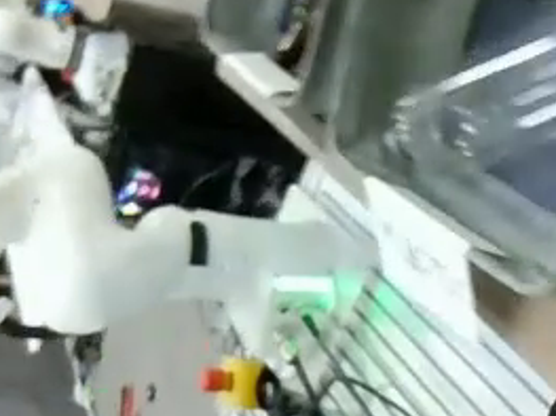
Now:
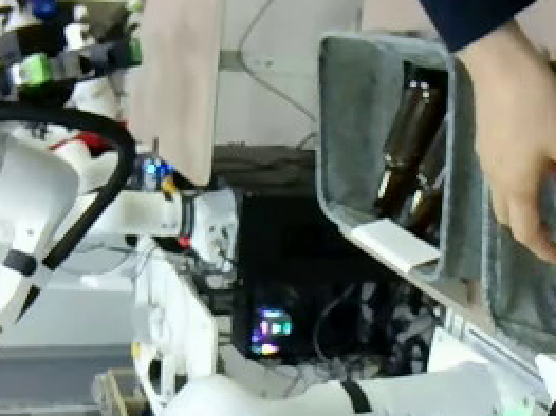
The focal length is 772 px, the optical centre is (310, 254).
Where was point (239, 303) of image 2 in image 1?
[112, 154]
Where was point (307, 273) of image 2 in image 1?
[184, 139]
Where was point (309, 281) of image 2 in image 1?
[186, 149]
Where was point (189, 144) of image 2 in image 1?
out of view
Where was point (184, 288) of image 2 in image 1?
[60, 125]
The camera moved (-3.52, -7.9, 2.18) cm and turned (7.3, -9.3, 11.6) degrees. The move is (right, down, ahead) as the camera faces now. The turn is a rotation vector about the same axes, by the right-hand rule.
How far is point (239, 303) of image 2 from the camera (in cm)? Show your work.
Match in image 1: (112, 154)
Lens distortion: small
Without the rotation = (112, 154) rotated by (-7.3, 9.3, -11.6) degrees = (236, 282)
Parallax in y = 282 − 303 = -21 px
Pixels from centre = 282 − 254 = 28 px
Depth = (focal length × move down − pixels from centre × move ahead) ÷ parallax = (772 × (-7.9) − 28 × 2.18) ÷ (-21) = (-6098.8 − 61.04) ÷ (-21) = -6159.84 ÷ (-21) = 293.3 cm
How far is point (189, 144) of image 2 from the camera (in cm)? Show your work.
Match in image 1: out of view, so can't triangulate
Depth by eye ≈ 196.5 cm
